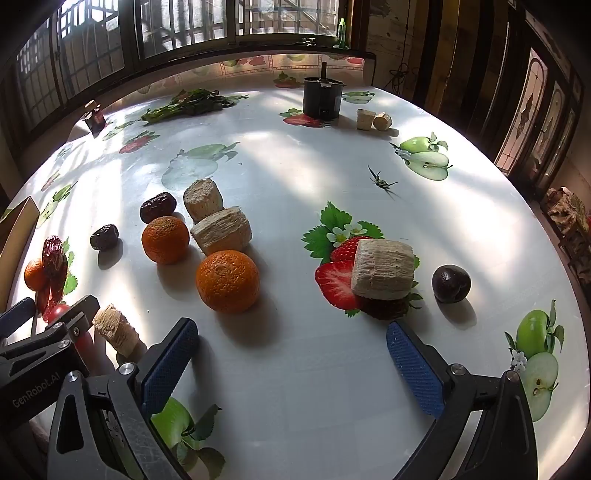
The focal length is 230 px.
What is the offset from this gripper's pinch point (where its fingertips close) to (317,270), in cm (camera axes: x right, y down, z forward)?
(1.4, -2.7, 0.5)

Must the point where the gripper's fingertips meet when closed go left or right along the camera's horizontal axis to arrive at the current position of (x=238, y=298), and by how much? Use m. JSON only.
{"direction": "left", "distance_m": 0.026}

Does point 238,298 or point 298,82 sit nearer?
point 238,298

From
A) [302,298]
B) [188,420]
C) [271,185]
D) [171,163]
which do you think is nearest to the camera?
[188,420]

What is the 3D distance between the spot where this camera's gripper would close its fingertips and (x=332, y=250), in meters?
0.049

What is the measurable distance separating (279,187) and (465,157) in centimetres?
22.1

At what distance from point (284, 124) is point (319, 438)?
0.320 meters

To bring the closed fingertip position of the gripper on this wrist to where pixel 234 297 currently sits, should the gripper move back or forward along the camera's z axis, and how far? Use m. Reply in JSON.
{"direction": "back", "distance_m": 0.027}

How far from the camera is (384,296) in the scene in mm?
108

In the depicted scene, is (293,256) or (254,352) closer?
(254,352)

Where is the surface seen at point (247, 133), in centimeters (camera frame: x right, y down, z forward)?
(-5.6, -15.3, 25.2)

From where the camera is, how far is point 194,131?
26.5cm

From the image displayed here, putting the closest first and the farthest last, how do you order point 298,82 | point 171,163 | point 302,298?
point 302,298, point 171,163, point 298,82

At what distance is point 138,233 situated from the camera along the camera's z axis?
0.495 ft

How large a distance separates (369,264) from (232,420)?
101 millimetres

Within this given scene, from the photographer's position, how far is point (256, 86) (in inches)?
16.80

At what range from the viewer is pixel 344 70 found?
0.420 m

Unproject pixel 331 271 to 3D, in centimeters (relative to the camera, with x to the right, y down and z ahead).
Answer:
(2.3, 1.0, 13.4)

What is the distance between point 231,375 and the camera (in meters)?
0.098

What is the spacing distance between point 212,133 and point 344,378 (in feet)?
0.986

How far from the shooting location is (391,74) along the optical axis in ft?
2.951

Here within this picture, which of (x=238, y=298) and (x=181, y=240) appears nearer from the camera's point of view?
(x=238, y=298)

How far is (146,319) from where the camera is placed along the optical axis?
0.112 m

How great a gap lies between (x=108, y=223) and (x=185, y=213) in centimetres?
8.7

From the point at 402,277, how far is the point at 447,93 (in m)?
1.237

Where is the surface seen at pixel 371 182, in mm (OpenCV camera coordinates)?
(72, -66, 190)

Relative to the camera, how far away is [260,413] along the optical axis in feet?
0.286
